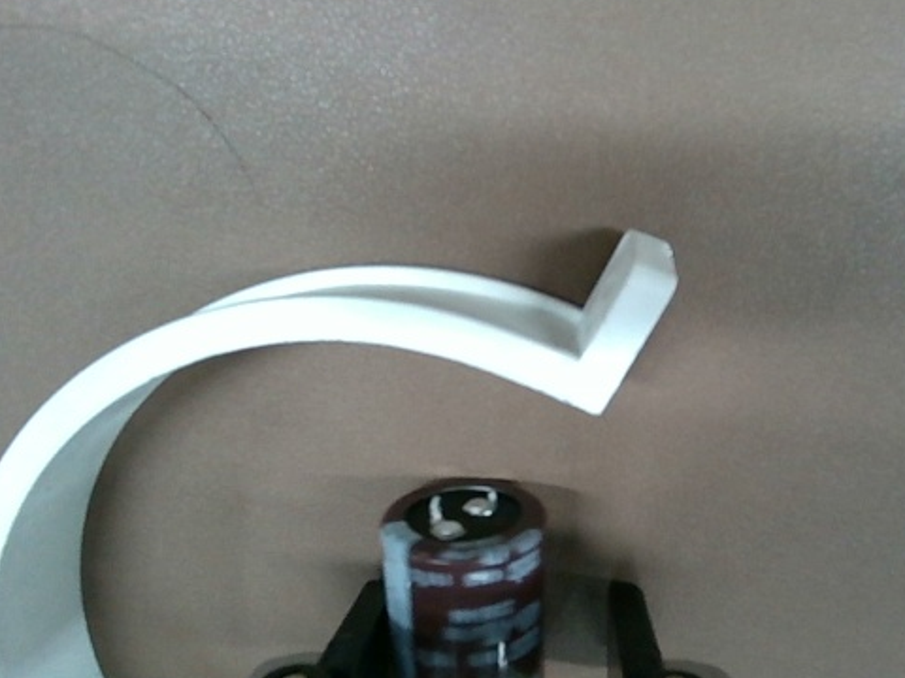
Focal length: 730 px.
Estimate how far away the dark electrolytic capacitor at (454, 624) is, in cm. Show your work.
Physical span ≈ 2.7 cm
Edges: (391, 624), (542, 624)
Span in pixels = 542 − 391 = 151 px
Depth = focal length × physical span / span in pixels = 730 × 2.7 / 151 = 13.1 cm
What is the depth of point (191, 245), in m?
0.135
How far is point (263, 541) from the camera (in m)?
0.153
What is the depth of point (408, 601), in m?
0.127
